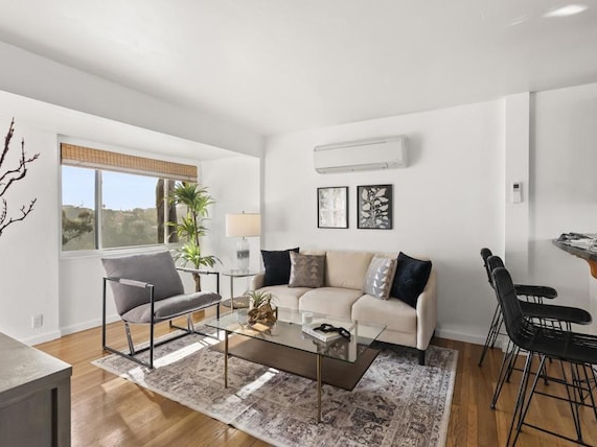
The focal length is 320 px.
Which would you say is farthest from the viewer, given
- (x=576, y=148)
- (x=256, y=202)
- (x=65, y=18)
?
(x=256, y=202)

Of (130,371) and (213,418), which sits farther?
(130,371)

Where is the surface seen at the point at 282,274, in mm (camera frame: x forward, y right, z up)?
(3852, -183, -601)

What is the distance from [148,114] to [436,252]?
3289 millimetres

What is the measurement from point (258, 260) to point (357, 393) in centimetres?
259

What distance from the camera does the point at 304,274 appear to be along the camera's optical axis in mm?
3706

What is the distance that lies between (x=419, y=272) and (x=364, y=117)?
1924mm

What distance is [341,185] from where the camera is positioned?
408cm

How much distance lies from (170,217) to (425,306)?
369cm

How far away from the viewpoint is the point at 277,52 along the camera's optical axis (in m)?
2.34

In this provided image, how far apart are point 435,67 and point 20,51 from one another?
3.06 meters

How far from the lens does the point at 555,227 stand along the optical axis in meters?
2.94

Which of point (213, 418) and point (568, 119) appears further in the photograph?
point (568, 119)

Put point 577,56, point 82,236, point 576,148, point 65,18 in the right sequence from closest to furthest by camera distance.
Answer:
point 65,18
point 577,56
point 576,148
point 82,236

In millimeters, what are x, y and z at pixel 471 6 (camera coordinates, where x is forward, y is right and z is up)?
(1821, 978, 1228)

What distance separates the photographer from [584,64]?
97.4 inches

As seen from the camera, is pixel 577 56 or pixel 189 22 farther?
pixel 577 56

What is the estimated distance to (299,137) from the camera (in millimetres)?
4403

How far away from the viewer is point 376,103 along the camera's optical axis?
11.1 ft

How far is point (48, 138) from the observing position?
11.0 ft

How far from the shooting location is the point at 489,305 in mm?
3252

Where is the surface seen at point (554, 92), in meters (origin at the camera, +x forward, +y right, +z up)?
(2.95, 2.36, 1.21)

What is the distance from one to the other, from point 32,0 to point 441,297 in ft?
13.1
